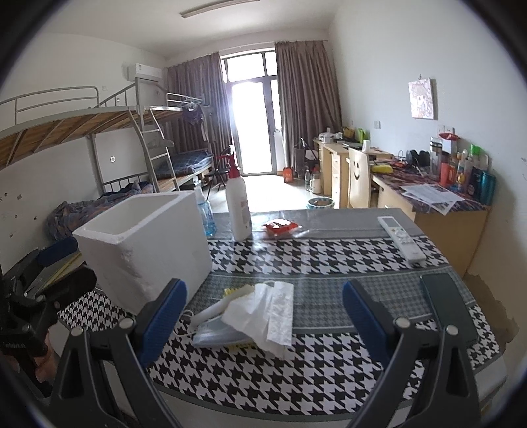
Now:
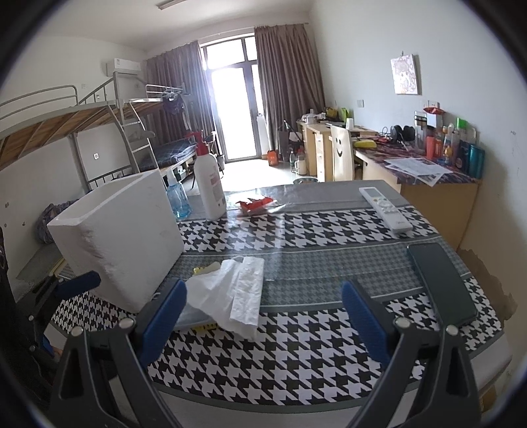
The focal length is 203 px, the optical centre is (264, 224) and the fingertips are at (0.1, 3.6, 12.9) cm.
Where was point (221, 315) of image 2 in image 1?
[260, 336]
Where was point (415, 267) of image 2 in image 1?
[426, 295]
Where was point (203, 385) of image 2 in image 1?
[236, 398]
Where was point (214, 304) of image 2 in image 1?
[254, 327]
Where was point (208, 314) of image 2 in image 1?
[249, 336]
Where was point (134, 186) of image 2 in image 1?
[172, 207]
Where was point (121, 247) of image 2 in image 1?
[158, 267]
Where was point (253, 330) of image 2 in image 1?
[284, 350]
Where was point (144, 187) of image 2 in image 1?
[181, 209]
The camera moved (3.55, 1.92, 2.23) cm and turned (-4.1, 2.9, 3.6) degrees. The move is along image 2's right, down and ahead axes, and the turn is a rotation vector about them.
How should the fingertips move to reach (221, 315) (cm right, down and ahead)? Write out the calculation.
In image 1: (260, 336)
Lens distortion: too large to triangulate
Estimated depth ≈ 18.6 cm
Right of the camera ≈ -4.3 cm
Down from the camera ≈ 9.1 cm
Offset = (right, down, depth) − fingertips = (-4.3, 9.1, 18.6) − (0.1, 3.6, 12.9) = (-4.4, 5.5, 5.7) cm
If I closed now, would that point be between the fingertips? no
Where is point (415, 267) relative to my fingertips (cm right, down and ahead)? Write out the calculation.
In image 1: (426, 295)
Lens distortion: too large to triangulate
Estimated depth ≈ 23.4 cm
Right of the camera ≈ 22.5 cm
Down from the camera ≈ 6.3 cm
Offset = (right, down, depth) − fingertips = (22.5, 6.3, 23.4) − (0.1, 3.6, 12.9) = (22.4, 2.7, 10.5) cm
If I closed now, would that point be between the fingertips? no
